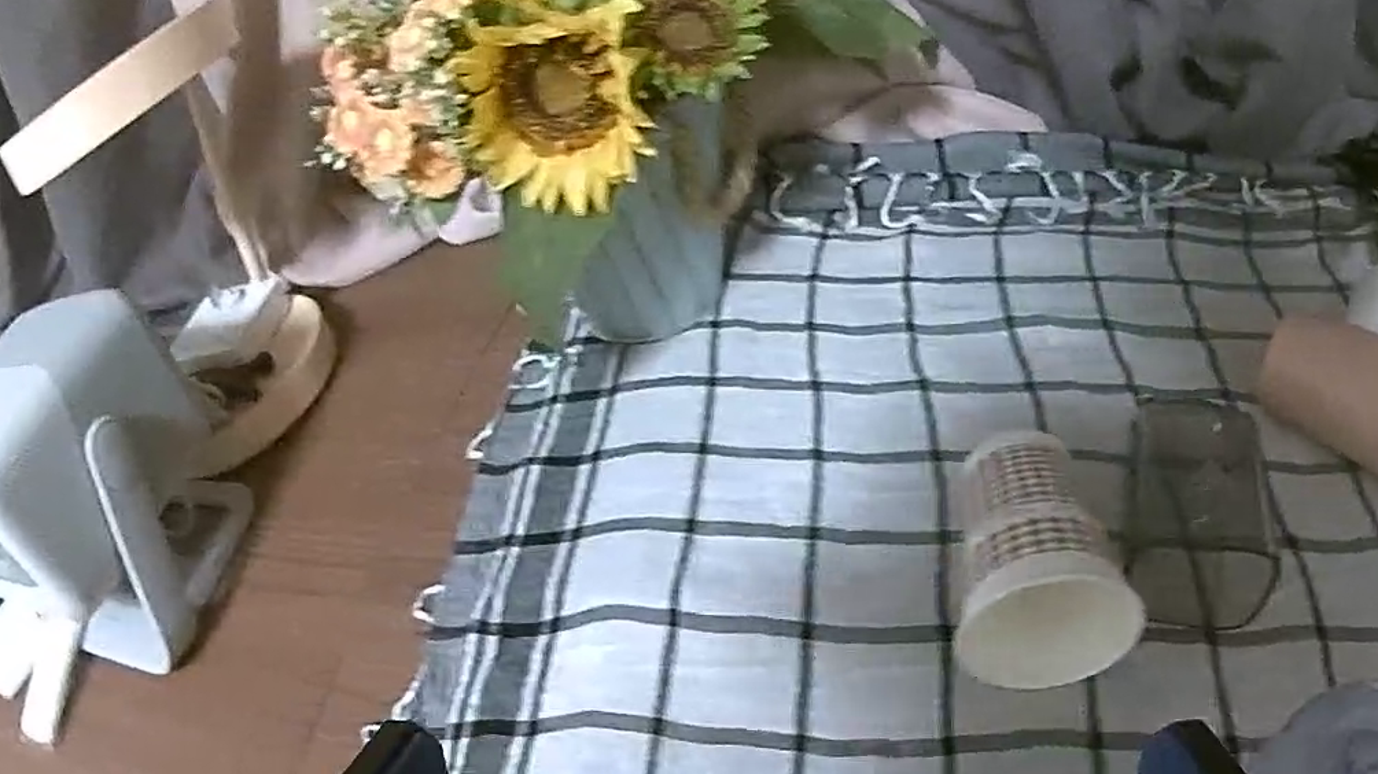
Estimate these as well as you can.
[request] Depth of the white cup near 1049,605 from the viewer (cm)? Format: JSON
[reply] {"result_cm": 29.8}
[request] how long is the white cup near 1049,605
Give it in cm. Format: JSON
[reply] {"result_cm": 10.6}
